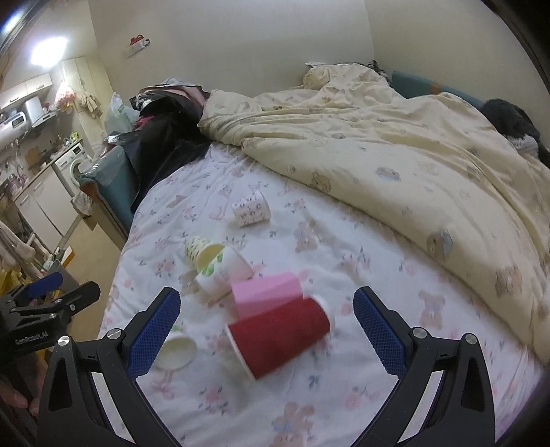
Which object has the greater depth, the cream quilt located at (395, 155) or the red ribbed cup located at (278, 339)? The cream quilt
From this vantage point, how far off is point (87, 185) (millimetres)? Around 415 mm
Are the camera and point (295, 404) more than 130 mm apart? (yes/no) Yes
Is the pink cup located at (266, 292) out past 100 mm from the camera? (yes/no) Yes
How far is point (192, 136) from where the picture was taken (millimetres)? Around 988 mm
Between point (138, 138) and point (131, 343), which is further from where the shot was taken? Point (138, 138)
Tell me the distance between the camera and point (259, 324). Report lengths in millimetres. Around 236 mm
